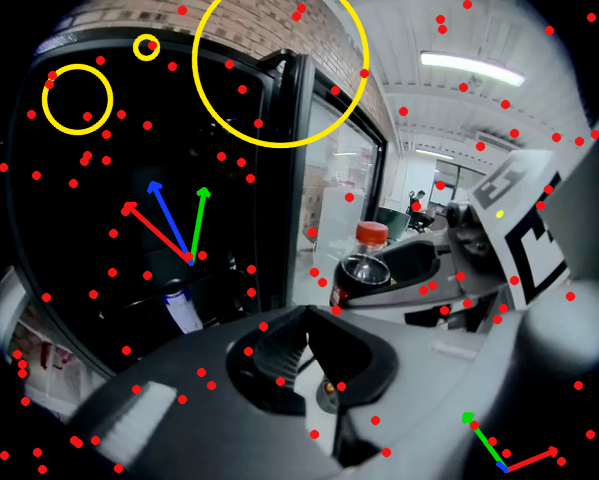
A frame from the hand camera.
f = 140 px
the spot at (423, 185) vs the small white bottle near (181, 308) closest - the small white bottle near (181, 308)
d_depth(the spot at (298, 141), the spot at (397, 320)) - 6.5 cm
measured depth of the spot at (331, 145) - 23.8 cm
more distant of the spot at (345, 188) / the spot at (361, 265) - the spot at (345, 188)
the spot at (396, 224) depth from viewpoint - 176.9 cm
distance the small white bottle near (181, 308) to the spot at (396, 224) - 222.9 cm
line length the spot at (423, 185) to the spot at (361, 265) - 519.6 cm
